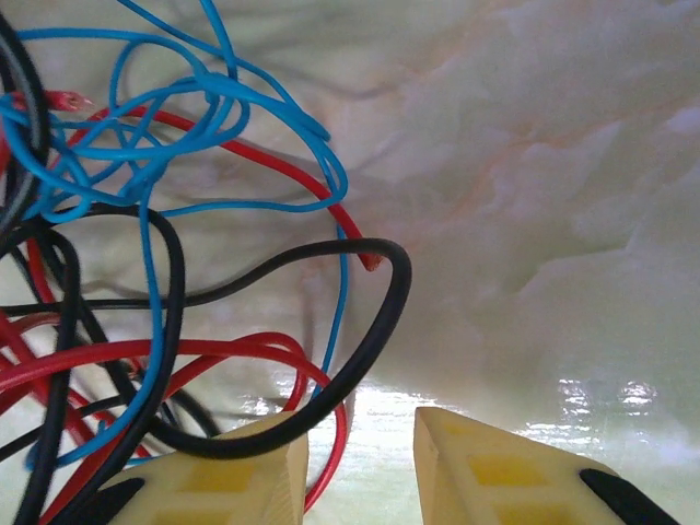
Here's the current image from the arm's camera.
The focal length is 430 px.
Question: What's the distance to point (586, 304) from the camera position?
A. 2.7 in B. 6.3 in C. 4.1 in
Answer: C

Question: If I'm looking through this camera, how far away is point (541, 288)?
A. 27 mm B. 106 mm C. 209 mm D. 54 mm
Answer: B

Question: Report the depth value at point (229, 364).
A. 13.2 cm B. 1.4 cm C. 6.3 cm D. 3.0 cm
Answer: A

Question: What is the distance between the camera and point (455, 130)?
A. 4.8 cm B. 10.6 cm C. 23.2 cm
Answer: B

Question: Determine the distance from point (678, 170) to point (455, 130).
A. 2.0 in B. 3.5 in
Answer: A

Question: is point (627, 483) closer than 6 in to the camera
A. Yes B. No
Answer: A

